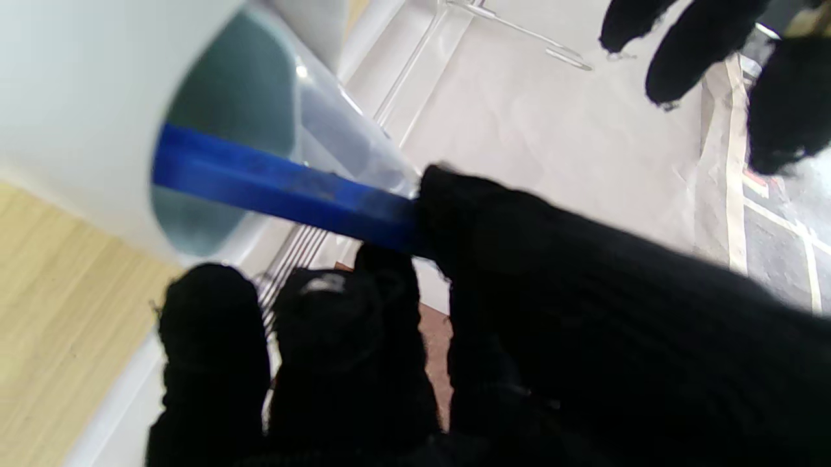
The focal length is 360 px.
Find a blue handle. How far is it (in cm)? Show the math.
Position in the image: (209, 167)
Endpoints: (288, 219), (304, 167)
Size in the image = √((304 − 288)² + (219 − 167)²) = 54 px
Actual size ≈ 1.4 cm
Distance = focal length × actual size / size in the image = 360 × 1.4 / 54 = 9.3 cm
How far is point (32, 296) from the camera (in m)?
0.191
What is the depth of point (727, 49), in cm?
12.0
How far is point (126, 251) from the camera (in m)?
0.252
